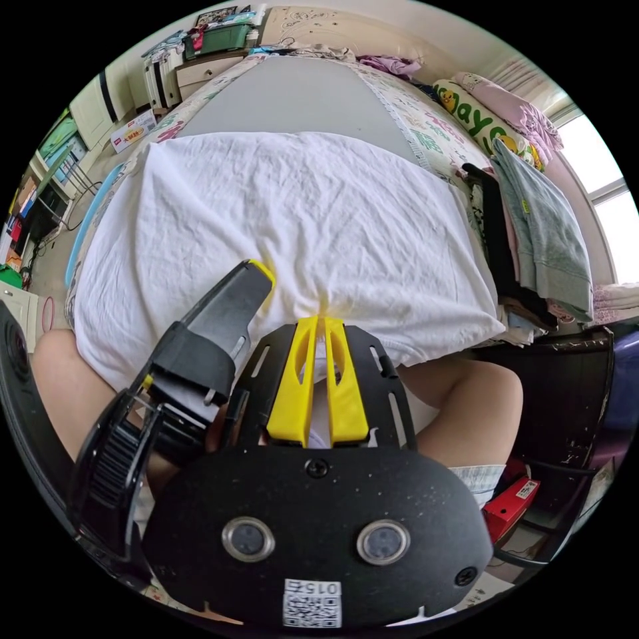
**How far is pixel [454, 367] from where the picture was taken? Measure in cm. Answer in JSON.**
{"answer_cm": 35.9}

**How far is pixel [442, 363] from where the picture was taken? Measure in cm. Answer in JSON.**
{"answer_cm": 39.5}

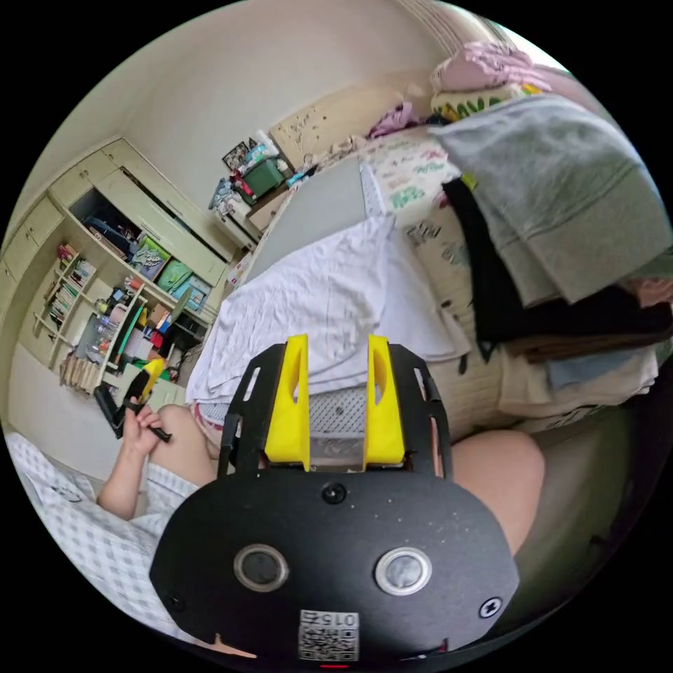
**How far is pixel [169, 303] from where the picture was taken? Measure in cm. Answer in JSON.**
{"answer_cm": 160.1}

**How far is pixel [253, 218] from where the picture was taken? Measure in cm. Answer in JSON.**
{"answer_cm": 161.5}

